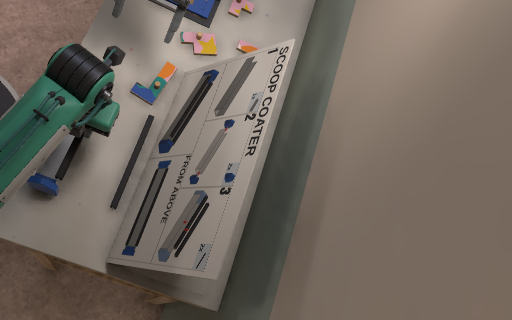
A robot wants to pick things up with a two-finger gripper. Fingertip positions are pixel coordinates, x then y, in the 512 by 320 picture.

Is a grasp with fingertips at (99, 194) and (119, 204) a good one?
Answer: No

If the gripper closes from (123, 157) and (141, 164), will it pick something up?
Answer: Yes

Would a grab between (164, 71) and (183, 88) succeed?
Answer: No

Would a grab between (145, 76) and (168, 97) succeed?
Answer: Yes

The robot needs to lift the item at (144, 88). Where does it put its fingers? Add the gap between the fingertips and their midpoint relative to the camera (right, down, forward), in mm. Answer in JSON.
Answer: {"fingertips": [[145, 76], [169, 94]], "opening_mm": 60, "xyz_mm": [-203, -154, 987]}

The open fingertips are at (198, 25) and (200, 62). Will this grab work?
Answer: Yes

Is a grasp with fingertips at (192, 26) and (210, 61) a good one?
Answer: Yes

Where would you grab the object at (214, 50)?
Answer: [[197, 28], [200, 59]]

